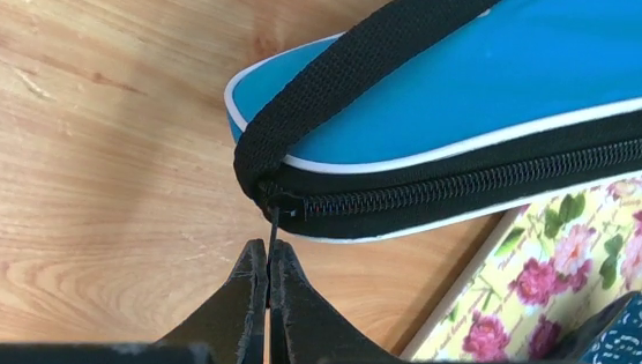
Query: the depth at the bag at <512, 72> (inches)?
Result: Approximately 6.8 inches.
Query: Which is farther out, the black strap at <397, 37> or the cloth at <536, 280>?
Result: My answer is the cloth.
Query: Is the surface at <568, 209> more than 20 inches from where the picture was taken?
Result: No
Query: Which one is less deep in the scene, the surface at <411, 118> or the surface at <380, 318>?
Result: Pretty sure it's the surface at <411, 118>.
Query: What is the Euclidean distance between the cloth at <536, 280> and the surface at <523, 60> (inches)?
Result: They're about 7.1 inches apart.
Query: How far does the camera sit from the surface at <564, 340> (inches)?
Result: Roughly 12.8 inches from the viewpoint.
